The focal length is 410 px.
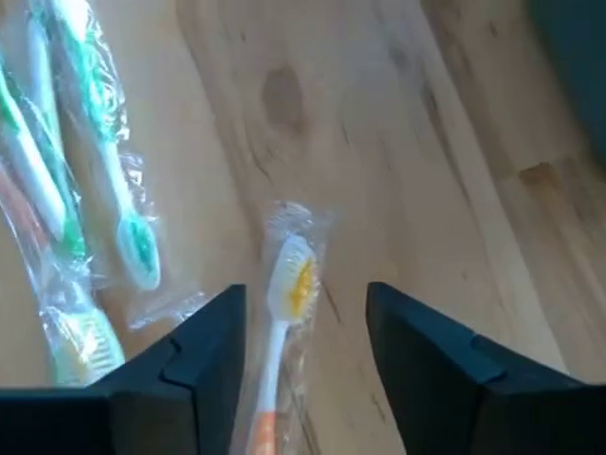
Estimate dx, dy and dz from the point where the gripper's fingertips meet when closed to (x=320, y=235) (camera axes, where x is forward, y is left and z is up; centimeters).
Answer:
(5.0, -0.3, 1.5)

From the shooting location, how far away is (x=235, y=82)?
0.171 m

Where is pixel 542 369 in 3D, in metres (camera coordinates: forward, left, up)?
(0.065, -0.036, -0.022)

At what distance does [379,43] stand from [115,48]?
117mm

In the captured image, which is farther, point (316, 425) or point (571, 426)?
point (316, 425)

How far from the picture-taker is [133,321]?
160 millimetres

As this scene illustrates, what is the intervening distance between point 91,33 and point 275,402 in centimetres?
17.8

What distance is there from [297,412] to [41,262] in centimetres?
11.7

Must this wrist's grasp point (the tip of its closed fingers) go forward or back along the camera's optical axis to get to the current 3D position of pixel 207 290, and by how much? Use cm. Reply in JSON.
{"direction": "forward", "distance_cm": 5.0}

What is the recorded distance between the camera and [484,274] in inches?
6.00

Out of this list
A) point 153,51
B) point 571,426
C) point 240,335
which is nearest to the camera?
point 571,426

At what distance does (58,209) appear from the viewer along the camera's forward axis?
16.2 cm

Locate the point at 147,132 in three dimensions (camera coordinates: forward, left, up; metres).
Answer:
(0.172, 0.067, 0.041)

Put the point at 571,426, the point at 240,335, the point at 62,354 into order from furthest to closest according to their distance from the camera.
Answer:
1. the point at 62,354
2. the point at 240,335
3. the point at 571,426

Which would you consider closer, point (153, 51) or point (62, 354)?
point (62, 354)

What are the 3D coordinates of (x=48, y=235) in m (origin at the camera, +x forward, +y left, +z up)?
(0.162, 0.106, -0.003)

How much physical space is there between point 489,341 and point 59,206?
0.535 ft

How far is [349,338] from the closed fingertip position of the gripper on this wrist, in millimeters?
51

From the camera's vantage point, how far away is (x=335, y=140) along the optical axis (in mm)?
164

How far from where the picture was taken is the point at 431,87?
163mm

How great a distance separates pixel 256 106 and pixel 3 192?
0.384 ft

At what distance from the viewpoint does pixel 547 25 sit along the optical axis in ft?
0.508

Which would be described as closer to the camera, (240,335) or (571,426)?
(571,426)

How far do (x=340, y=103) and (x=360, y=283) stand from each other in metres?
0.072

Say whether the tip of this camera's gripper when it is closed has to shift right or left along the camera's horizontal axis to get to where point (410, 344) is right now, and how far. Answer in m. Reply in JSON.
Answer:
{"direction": "right", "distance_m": 0.018}

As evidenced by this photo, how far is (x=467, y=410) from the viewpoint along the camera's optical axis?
6.3 centimetres

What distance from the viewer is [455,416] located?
0.220 ft
